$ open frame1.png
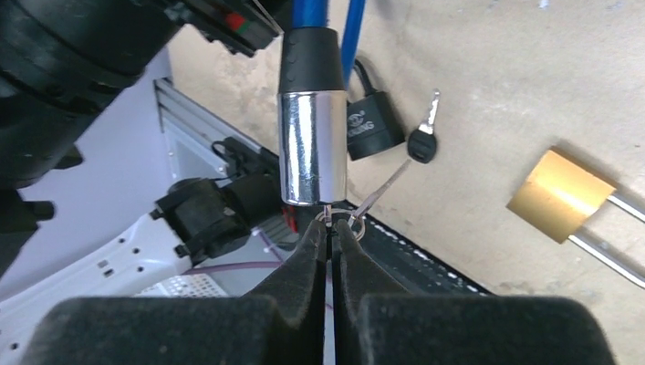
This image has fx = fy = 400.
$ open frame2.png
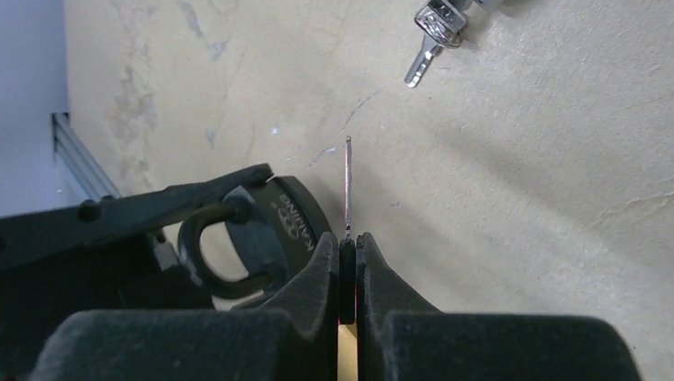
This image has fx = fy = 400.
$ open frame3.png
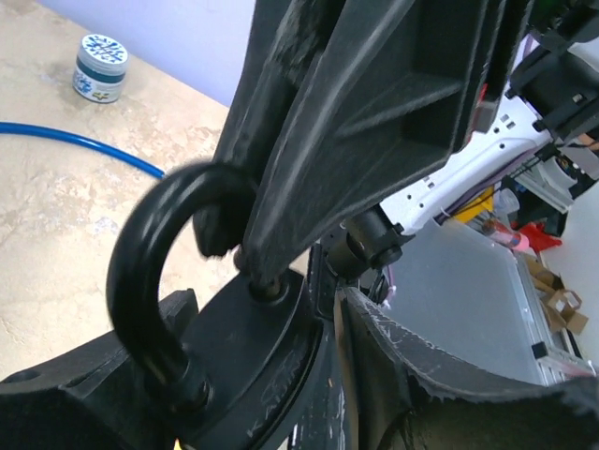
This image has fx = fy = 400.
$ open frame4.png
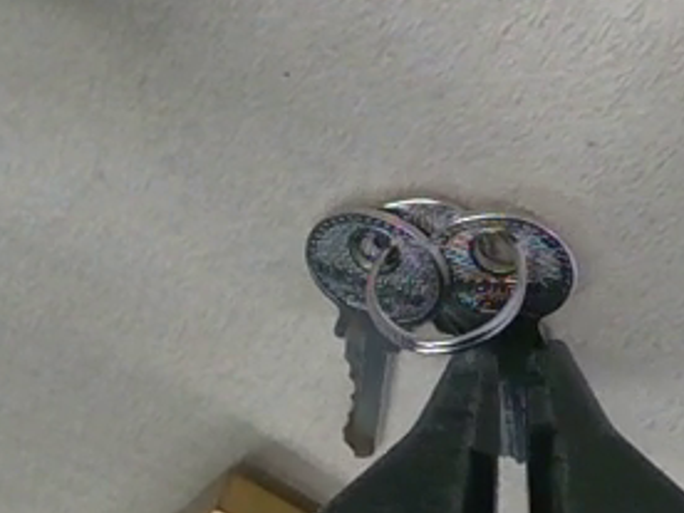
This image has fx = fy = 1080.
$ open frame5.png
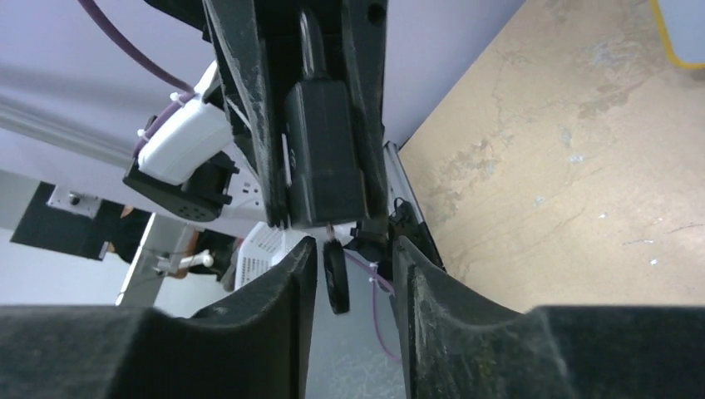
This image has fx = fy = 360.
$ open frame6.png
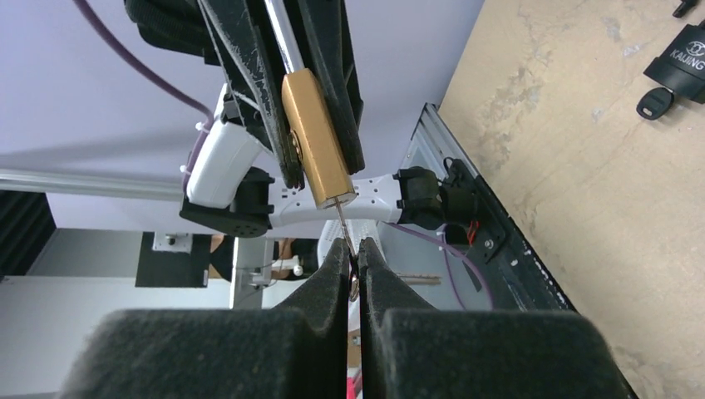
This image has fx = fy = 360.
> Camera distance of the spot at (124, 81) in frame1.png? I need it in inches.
6.1 inches.
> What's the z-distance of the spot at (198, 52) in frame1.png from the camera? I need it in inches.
20.9 inches.
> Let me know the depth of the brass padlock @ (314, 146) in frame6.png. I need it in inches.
4.7 inches.
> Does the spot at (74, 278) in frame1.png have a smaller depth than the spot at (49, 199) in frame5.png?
Yes.
